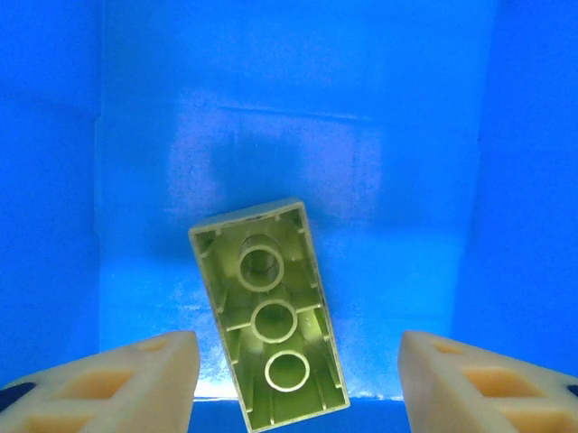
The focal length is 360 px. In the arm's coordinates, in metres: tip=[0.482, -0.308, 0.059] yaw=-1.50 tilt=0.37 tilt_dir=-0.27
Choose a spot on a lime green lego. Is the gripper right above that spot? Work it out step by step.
Lime green lego: at (269, 319)
Going straight down, the gripper lands at: (295, 339)
Gap right in the picture ≈ -0.007 m
Gap up in the picture ≈ 0.004 m
Picture right, in the arm's axes = (cos(yaw), sin(yaw)) = (cos(-1.50), sin(-1.50)) = (0.071, -0.997)
Picture up, in the arm's axes = (-sin(yaw), cos(yaw)) = (0.997, 0.071)
Move = gap right · picture right + gap up · picture up = -0.007 · (0.071, -0.997) + 0.004 · (0.997, 0.071) = (0.003, 0.007) m
Target = tip + move = (0.482, -0.308) + (0.003, 0.007) = (0.485, -0.301) m
Length of the move = √(0.003² + 0.007²) = 0.008 m
Lined up (within 0.02 m)? 0.008 < 0.02, so yes
